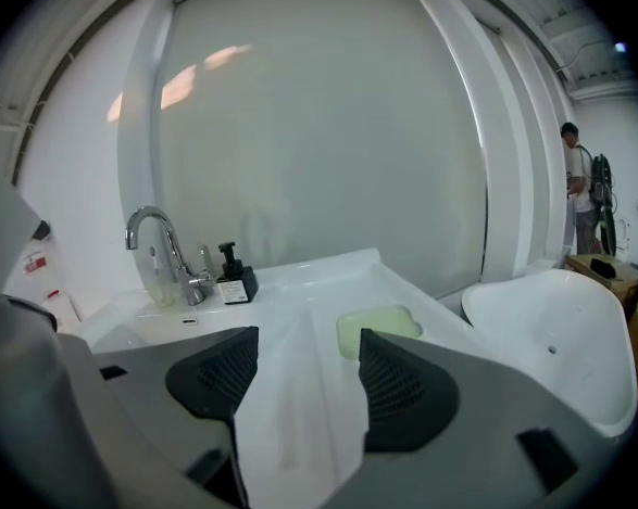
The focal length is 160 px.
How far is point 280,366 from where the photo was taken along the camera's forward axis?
0.31m

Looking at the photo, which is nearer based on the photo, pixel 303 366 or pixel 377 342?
pixel 377 342

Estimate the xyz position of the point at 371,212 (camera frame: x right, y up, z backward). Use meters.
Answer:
(0.188, 0.151, -0.565)

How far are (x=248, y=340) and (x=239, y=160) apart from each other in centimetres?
57.6

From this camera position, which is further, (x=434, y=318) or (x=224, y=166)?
(x=224, y=166)

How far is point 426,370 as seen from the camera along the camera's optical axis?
47 mm

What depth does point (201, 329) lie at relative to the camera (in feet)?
1.07

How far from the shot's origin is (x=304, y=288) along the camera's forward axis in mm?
413

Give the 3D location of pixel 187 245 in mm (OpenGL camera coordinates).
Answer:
(-492, 30, -510)

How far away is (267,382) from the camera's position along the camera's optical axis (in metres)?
0.28

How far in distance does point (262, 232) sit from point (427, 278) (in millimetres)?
722

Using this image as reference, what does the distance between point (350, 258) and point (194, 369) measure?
0.43 metres

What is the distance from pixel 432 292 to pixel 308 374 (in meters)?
0.71

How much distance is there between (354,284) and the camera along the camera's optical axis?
0.39 m

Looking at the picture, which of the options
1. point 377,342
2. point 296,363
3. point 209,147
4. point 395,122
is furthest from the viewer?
point 395,122

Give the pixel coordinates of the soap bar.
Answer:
(379, 329)

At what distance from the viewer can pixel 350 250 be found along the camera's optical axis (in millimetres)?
588

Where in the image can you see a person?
(582, 198)

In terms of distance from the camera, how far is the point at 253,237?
536 mm
